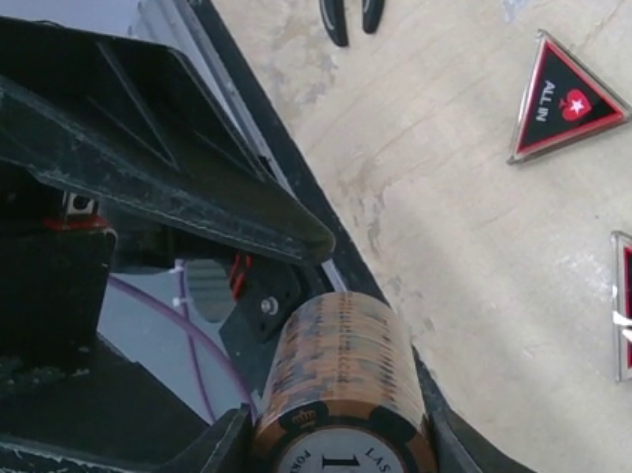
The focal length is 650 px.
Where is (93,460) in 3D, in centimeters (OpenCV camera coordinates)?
(-5.7, 5.8, 16.9)

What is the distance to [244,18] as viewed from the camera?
1.821 ft

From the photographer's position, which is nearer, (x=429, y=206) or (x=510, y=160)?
(x=510, y=160)

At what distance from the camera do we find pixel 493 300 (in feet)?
1.160

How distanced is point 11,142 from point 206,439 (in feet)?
0.241

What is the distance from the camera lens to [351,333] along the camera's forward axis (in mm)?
155

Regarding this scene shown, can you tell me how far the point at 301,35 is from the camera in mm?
493

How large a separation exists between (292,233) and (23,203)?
89 millimetres

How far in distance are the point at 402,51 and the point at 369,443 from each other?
330 millimetres

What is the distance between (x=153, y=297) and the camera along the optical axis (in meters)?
0.643

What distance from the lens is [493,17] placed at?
1.175 ft

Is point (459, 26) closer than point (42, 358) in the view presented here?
No

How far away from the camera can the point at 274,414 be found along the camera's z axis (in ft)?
0.424

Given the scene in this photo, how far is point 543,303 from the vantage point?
330 millimetres

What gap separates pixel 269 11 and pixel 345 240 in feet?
0.680

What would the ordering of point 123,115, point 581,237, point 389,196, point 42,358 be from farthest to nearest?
1. point 389,196
2. point 581,237
3. point 42,358
4. point 123,115

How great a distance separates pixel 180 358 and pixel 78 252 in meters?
0.422

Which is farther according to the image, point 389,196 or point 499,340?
point 389,196

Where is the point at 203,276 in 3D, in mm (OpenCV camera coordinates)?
(-97, 35, 572)

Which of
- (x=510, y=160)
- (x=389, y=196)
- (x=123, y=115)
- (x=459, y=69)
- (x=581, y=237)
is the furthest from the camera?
(x=389, y=196)

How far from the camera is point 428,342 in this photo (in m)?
0.391

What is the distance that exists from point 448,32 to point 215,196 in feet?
0.913

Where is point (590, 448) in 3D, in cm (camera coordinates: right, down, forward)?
(13.5, 10.4, 30.8)
